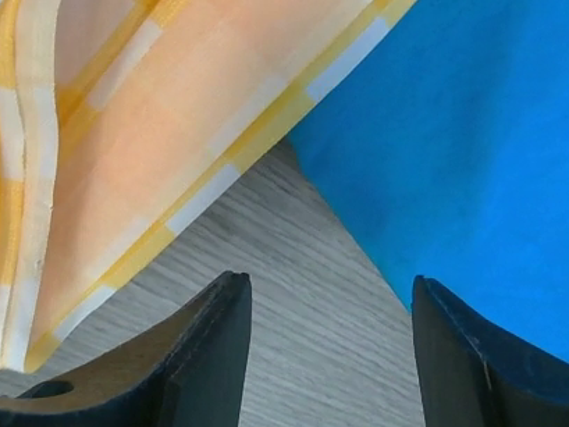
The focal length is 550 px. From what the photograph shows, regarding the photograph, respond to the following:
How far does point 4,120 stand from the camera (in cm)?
11.9

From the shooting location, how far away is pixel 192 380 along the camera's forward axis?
0.294ft

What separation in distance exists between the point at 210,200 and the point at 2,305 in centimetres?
5.6

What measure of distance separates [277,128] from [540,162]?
0.283ft

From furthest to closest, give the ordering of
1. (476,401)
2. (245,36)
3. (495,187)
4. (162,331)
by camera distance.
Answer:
1. (495,187)
2. (245,36)
3. (162,331)
4. (476,401)

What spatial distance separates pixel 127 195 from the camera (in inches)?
5.92

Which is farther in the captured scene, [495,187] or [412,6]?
[495,187]

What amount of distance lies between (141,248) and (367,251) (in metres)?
0.069

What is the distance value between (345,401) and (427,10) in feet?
0.452

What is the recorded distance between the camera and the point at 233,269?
17.2 centimetres

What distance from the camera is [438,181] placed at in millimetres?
167

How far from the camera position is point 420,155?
6.42 inches

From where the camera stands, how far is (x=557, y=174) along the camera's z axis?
170 millimetres

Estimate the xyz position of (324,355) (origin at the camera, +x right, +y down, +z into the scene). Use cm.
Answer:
(1.4, 5.0, 19.1)

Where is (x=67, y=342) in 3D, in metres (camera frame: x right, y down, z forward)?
(-0.067, 0.040, 0.175)

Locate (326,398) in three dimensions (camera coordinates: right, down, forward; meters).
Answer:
(0.016, 0.068, 0.199)

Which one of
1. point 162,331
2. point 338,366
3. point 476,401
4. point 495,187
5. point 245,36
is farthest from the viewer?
point 338,366

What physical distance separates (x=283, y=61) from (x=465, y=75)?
5.4cm

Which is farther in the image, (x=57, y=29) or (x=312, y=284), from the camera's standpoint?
(x=312, y=284)

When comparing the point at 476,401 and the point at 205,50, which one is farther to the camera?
the point at 205,50

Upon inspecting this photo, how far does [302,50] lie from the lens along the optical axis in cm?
14.0

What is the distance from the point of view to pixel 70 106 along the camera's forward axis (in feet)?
0.451
